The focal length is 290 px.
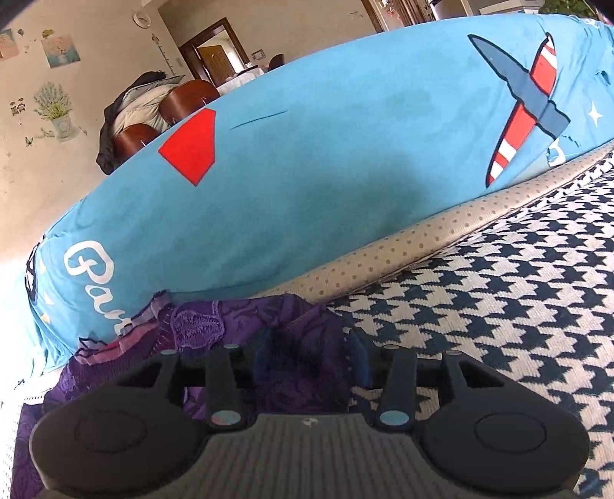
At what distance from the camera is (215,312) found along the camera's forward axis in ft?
0.694

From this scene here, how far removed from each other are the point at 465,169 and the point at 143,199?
277 millimetres

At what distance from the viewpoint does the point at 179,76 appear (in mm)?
1268

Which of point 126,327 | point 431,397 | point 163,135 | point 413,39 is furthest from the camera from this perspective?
point 126,327

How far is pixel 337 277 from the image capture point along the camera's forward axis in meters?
0.211

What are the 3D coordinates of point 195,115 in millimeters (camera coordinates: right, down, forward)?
(-99, -132, 210)

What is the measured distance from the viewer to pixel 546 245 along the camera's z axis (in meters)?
0.144

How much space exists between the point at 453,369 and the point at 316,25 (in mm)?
4034

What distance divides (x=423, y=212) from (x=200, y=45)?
175.28 inches

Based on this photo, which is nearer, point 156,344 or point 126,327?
point 156,344

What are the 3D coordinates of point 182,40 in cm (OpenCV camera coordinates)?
(-178.5, -318.1, 278.4)

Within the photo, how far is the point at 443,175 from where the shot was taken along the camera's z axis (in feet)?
0.658

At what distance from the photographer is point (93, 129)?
4.203 feet

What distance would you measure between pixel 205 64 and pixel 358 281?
174.68 inches

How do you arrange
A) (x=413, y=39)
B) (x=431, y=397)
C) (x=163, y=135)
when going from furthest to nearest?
(x=163, y=135)
(x=413, y=39)
(x=431, y=397)

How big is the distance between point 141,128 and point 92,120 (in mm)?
509

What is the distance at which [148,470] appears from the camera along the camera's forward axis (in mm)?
36

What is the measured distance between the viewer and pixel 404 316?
0.538 feet

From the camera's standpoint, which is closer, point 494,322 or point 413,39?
point 494,322

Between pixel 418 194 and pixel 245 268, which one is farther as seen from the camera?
pixel 245 268

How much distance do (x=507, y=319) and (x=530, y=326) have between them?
0.048 ft

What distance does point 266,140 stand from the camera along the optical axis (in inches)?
7.94

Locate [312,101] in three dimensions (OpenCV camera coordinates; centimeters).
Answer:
(0.3, -12.5, 19.1)
